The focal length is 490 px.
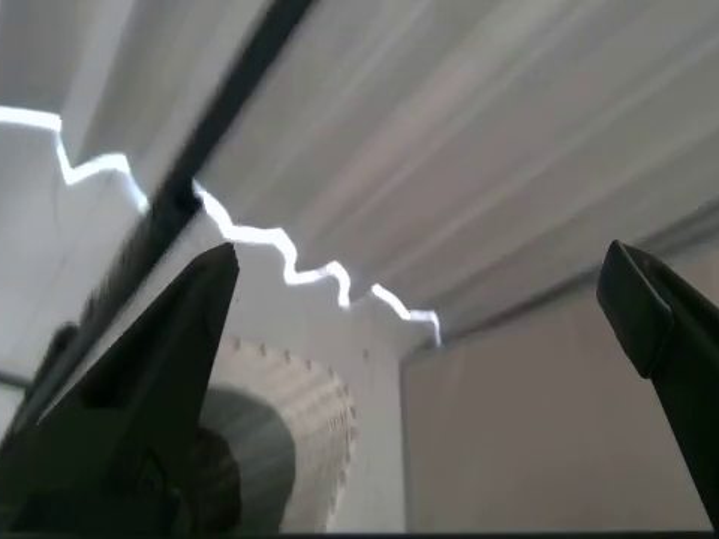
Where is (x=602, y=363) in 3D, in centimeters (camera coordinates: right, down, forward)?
(52.6, 20.2, 101.8)

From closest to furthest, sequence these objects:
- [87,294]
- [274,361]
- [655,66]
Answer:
1. [274,361]
2. [655,66]
3. [87,294]

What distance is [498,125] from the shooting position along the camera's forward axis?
3.089 ft

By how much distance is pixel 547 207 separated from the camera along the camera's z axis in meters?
1.110

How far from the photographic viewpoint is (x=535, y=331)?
1181 millimetres

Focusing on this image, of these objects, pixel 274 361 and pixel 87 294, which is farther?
pixel 87 294

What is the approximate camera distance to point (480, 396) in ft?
4.032

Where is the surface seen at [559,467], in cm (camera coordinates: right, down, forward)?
(42.2, 41.9, 99.7)

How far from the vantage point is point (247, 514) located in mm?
819

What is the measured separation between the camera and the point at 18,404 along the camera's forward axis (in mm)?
840

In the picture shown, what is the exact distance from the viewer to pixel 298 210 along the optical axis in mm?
1218

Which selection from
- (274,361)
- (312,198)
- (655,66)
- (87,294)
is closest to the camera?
(274,361)

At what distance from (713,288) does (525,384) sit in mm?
448

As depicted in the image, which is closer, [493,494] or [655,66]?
[655,66]

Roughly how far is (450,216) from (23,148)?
3.103 ft

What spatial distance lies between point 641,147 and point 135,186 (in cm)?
111.8

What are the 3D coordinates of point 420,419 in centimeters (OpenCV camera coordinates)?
(16.9, 41.9, 134.3)

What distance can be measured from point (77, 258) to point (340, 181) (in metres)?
0.575

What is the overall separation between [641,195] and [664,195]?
0.162 feet

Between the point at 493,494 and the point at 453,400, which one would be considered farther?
the point at 453,400

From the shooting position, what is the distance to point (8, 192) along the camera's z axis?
0.989 metres

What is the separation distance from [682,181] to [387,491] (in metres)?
1.014

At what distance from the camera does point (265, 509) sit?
77.7 centimetres
